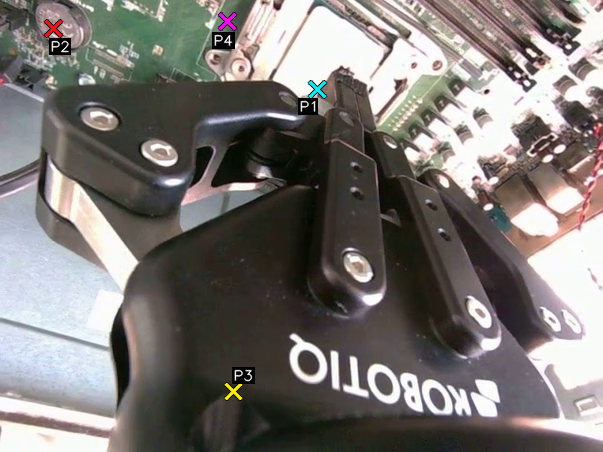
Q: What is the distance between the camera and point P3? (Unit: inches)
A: 1.8 inches
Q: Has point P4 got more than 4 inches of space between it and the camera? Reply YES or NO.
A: YES
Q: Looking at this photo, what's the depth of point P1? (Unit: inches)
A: 7.3 inches
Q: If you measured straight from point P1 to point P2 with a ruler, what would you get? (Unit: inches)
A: 4.9 inches
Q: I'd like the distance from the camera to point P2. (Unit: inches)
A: 6.7 inches
